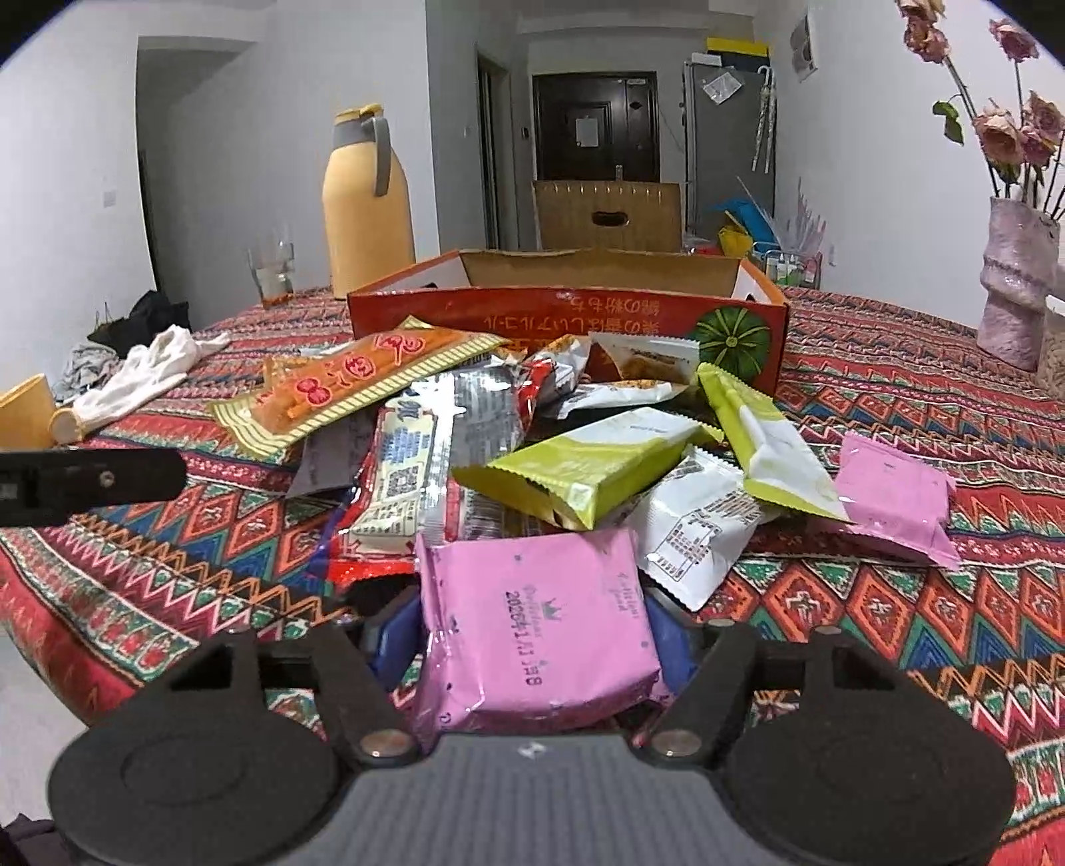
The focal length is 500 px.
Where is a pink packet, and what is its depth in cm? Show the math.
Pixel: (541, 641)
Edge pixels: (429, 639), (650, 631)
Size in pixels = sqrt((650 - 429)^2 + (639 - 631)^2) = 221 px
True size: about 5.5 cm
Distance from the camera = focal length * true size / size in pixels = 500 * 5.5 / 221 = 12.4 cm
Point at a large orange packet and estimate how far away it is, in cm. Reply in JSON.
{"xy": [312, 395], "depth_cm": 24.2}
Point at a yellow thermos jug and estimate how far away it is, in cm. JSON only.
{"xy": [364, 194], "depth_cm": 60.1}
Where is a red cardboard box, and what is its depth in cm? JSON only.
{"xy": [534, 299], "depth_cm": 31.7}
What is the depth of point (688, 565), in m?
0.18
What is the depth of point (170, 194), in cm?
267.1
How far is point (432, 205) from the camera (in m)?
2.55
